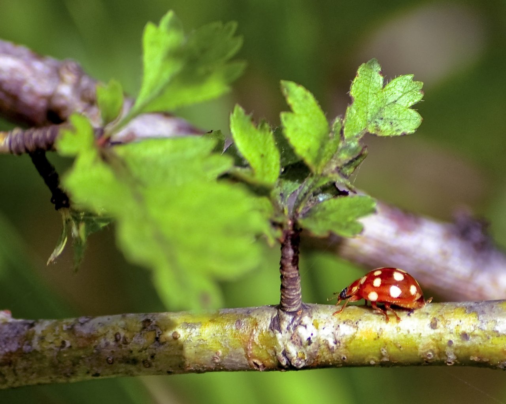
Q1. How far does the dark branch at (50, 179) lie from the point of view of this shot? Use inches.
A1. 1.8

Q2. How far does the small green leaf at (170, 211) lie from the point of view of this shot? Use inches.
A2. 1.3

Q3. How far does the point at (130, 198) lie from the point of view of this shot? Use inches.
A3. 1.4

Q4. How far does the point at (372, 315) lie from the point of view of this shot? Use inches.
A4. 2.1

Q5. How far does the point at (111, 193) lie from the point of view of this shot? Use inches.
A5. 1.3

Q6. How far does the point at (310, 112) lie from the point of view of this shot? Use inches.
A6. 1.7

